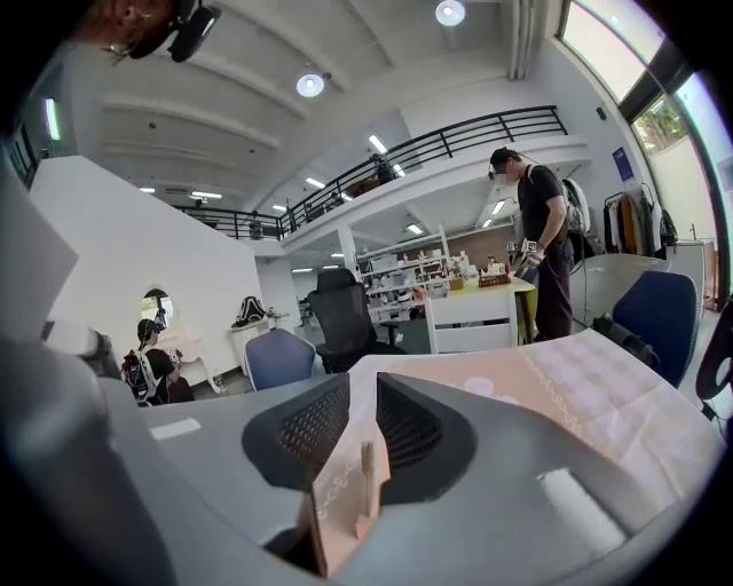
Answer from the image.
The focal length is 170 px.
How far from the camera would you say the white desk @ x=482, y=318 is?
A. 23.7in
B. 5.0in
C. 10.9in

A. 23.7in

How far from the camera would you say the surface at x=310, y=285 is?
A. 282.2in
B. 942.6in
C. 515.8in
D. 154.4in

A. 282.2in

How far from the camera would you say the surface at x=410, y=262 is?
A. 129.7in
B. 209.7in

A. 129.7in

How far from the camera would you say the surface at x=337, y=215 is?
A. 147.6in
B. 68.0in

A. 147.6in

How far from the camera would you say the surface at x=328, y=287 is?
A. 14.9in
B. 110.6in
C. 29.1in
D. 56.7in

D. 56.7in

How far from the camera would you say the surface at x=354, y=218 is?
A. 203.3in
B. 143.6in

B. 143.6in

